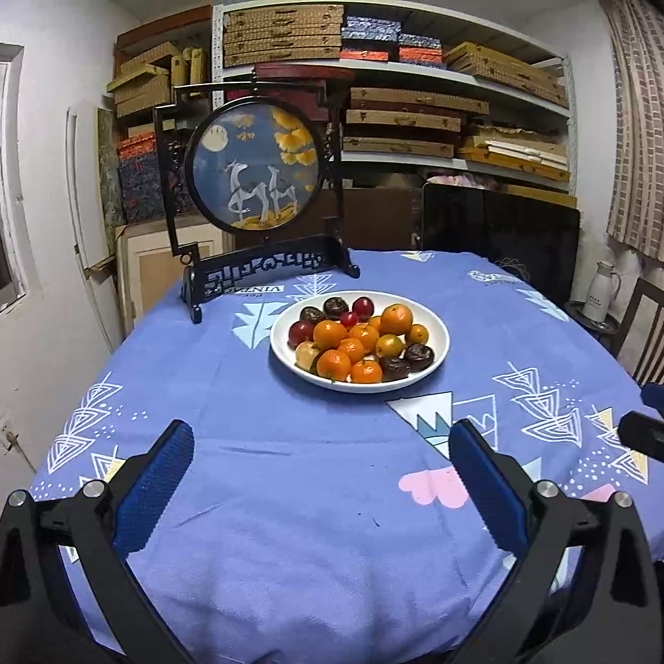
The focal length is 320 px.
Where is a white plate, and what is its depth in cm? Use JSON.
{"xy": [440, 337], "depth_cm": 43.7}
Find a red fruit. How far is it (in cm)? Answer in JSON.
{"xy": [300, 333], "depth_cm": 44.3}
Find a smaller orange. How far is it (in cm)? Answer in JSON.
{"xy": [351, 347], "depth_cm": 40.0}
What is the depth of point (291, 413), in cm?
35.7
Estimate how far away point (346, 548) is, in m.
0.21
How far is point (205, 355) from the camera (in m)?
0.46
